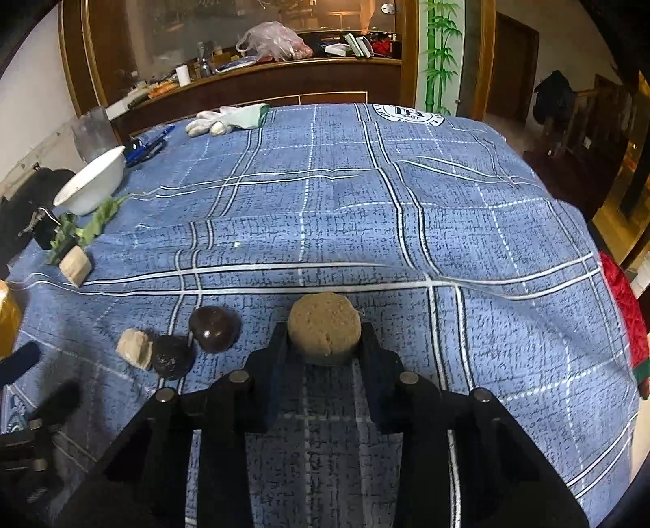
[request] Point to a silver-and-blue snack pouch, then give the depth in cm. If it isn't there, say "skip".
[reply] skip
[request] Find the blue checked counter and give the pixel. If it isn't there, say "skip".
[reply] (406, 228)
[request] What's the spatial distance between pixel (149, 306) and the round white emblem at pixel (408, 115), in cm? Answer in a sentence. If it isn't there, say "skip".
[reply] The segment joining pixel (149, 306) and the round white emblem at pixel (408, 115) has a length of 42.7 centimetres.
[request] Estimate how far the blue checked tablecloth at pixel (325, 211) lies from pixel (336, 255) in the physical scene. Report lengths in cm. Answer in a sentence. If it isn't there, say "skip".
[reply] distance from pixel (336, 255) to the blue checked tablecloth at pixel (325, 211) is roughly 4.5 centimetres
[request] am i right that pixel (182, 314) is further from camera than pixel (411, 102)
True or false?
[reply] False.
